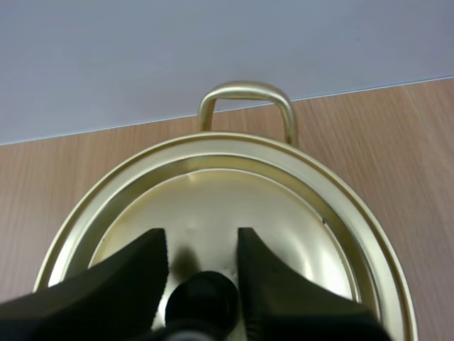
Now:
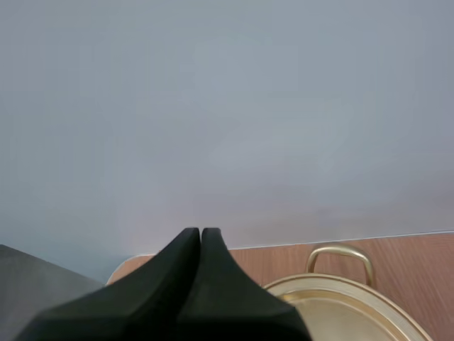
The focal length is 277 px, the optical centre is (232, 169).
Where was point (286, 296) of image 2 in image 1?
[167, 170]
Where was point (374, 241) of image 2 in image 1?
[304, 104]
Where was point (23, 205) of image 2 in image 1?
out of view
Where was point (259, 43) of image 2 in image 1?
out of view
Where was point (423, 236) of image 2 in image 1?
[364, 93]
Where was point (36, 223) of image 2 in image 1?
out of view
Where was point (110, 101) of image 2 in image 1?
out of view
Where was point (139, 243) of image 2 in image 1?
out of view
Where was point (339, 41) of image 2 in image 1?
out of view
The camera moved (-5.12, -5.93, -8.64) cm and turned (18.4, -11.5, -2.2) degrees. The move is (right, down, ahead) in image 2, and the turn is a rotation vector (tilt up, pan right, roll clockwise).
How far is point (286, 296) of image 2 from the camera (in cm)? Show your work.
Match in image 1: (167, 170)
Lens distortion: small
Corrected for the turn = (167, 170) rotated by (-18.4, 11.5, 2.2) degrees = (221, 260)
Shift in x = 221 - 286 = -65 px
Pixels from centre = 221 - 232 = -11 px
Depth = (focal length * move right - pixels from centre * move ahead) / shift = (277 * (-5.12) - (-11) * (-8.64)) / (-65) = (-1418.24 - 95.04) / (-65) = -1513.28 / (-65) = 23.3 cm
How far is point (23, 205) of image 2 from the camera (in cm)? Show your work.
Match in image 1: out of view, so can't triangulate
Depth ~ 27.5 cm
